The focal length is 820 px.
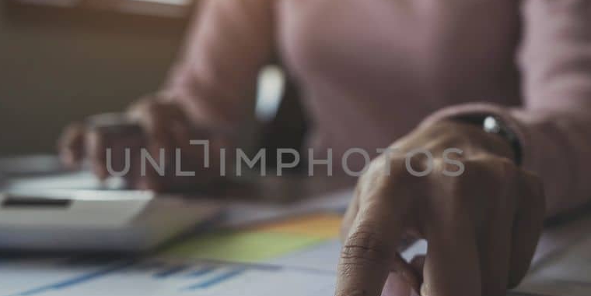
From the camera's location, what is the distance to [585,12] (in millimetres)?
854

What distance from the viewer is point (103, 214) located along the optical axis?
20.3 inches

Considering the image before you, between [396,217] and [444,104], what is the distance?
2.60 feet

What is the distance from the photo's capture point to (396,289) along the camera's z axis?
37cm

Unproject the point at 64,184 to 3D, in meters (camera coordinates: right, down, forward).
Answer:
(-0.25, 0.04, 0.89)

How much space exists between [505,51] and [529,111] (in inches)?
16.9

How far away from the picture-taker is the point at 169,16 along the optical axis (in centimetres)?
233

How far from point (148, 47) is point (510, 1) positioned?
1.42 metres

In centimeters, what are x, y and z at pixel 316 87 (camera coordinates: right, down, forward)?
(3, -9, 127)

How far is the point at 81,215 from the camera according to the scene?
0.52 m

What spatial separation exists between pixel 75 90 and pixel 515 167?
1868 mm

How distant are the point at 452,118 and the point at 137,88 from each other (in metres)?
1.84

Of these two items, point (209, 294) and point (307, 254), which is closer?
point (209, 294)

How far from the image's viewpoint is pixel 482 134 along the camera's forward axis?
49 centimetres

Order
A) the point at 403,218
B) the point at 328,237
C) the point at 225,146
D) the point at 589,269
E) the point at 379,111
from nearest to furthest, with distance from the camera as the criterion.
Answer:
the point at 403,218
the point at 589,269
the point at 328,237
the point at 225,146
the point at 379,111

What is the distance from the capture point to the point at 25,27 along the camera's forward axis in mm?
2030

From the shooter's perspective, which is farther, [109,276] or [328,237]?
[328,237]

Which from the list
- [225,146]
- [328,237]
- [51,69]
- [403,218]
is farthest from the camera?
[51,69]

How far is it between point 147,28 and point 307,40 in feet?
3.84

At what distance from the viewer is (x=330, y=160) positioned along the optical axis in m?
1.18

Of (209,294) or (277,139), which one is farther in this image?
(277,139)

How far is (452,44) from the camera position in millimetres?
1082

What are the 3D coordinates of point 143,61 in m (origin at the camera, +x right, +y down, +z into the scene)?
(-0.43, -0.24, 2.29)
